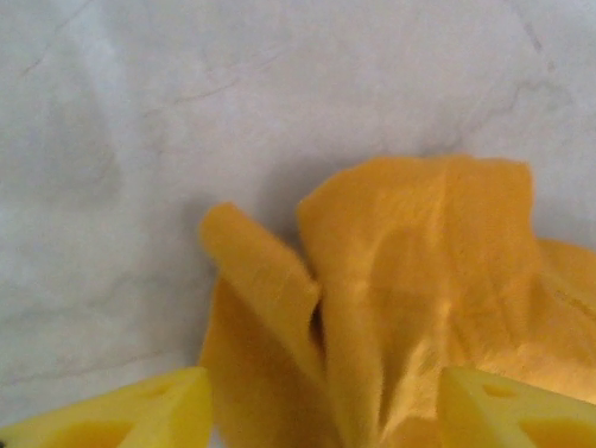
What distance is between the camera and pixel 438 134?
0.13m

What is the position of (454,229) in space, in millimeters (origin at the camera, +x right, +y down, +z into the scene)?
(36, 1, 105)

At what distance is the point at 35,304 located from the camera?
0.10 metres

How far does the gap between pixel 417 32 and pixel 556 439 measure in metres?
0.10

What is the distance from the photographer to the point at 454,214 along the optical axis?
0.347 ft

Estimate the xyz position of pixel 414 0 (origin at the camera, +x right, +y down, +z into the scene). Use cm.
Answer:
(3.1, -5.8, 11.9)

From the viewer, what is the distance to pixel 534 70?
13.8cm

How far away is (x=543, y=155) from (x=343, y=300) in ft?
0.31

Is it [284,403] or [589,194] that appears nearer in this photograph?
[284,403]

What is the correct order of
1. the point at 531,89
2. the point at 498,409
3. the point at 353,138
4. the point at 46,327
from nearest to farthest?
the point at 498,409
the point at 46,327
the point at 353,138
the point at 531,89

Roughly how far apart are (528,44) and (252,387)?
0.12m

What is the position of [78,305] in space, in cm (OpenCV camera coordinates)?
(-4.5, 1.7, 9.8)

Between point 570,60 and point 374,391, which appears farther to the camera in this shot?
point 570,60

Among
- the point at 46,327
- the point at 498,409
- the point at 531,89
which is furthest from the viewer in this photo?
the point at 531,89

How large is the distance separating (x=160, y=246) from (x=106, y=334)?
0.02m

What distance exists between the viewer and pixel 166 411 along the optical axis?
74mm

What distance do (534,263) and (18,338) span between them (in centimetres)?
11.7

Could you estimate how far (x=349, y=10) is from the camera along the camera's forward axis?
0.11 meters

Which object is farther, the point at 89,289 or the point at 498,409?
the point at 89,289

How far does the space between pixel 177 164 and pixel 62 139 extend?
0.02 m

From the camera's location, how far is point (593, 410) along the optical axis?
6.9cm

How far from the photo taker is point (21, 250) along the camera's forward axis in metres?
0.09

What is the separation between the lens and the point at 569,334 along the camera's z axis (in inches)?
4.39
